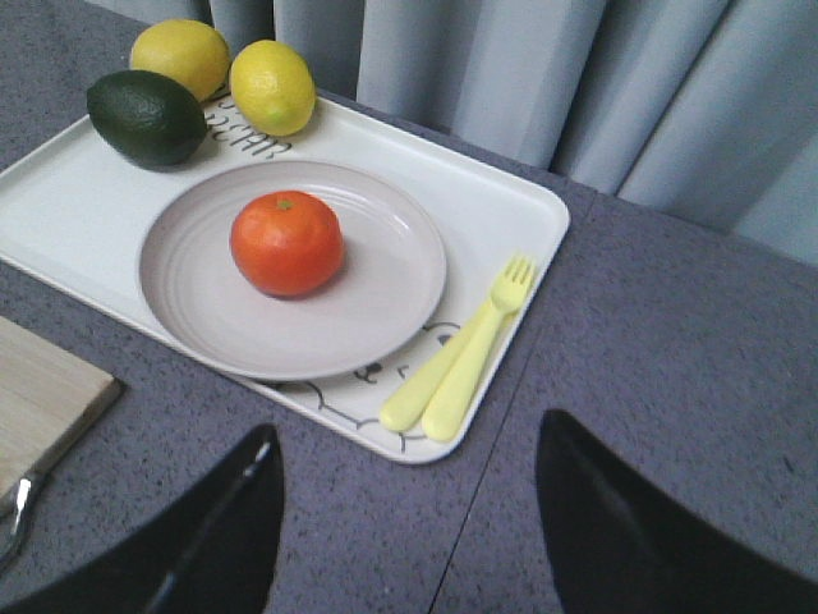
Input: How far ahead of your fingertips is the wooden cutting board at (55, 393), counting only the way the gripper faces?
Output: 20.9 cm.
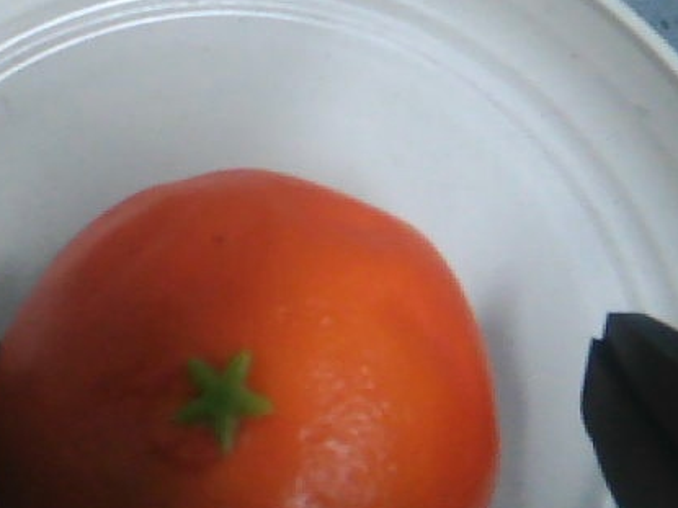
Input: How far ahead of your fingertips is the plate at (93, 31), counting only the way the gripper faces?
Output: 5.5 cm.
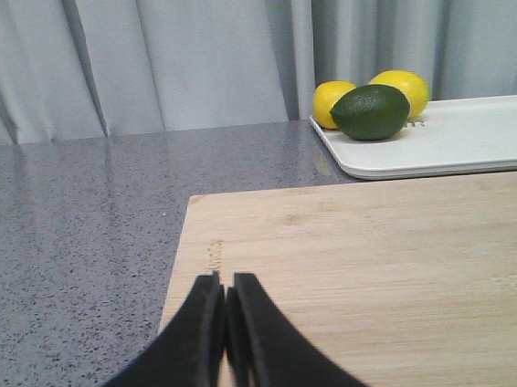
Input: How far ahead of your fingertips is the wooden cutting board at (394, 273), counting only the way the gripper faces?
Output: 12.2 cm.
